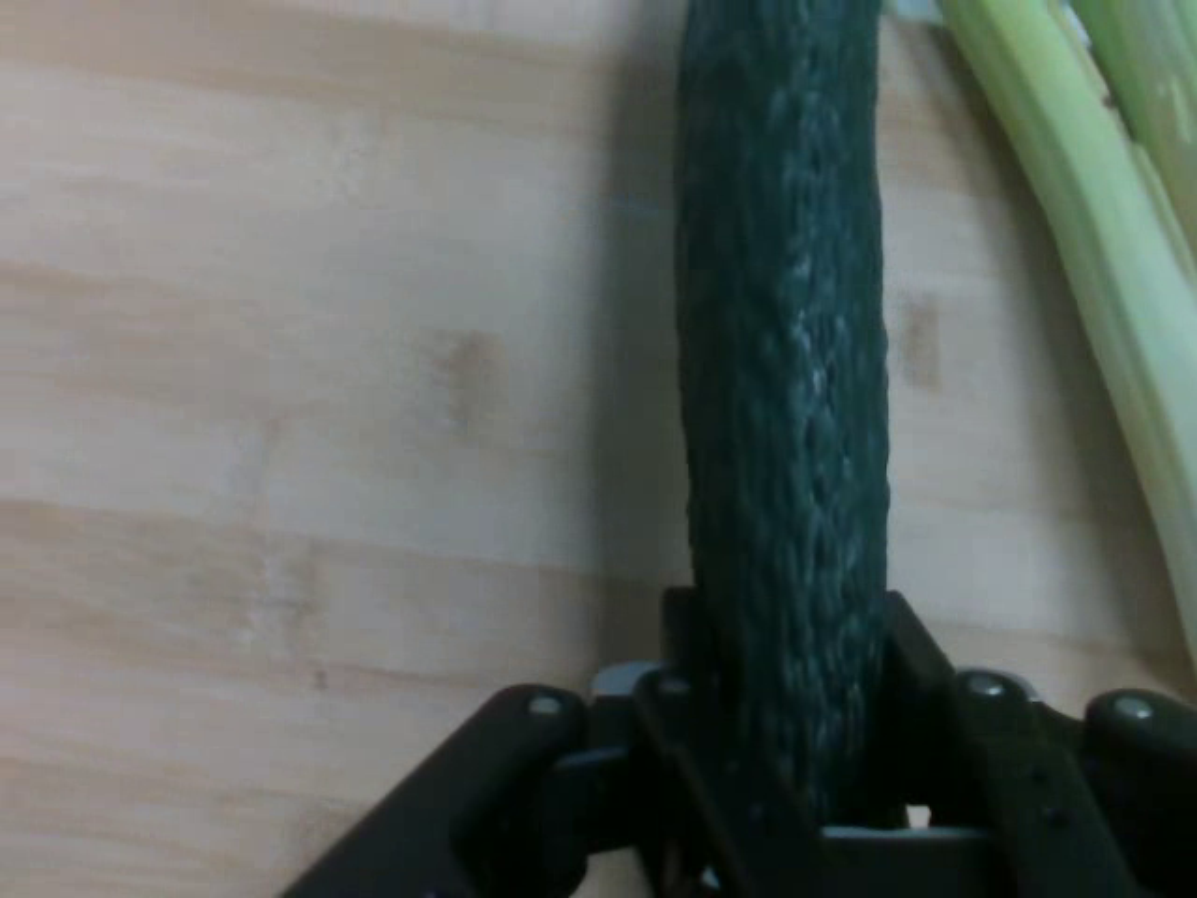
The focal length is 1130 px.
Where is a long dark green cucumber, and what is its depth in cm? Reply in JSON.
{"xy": [788, 519], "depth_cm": 14.8}
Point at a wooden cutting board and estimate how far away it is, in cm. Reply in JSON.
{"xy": [343, 477], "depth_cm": 23.1}
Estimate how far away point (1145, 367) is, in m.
0.224
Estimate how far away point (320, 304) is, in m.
0.241
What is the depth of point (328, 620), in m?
0.223
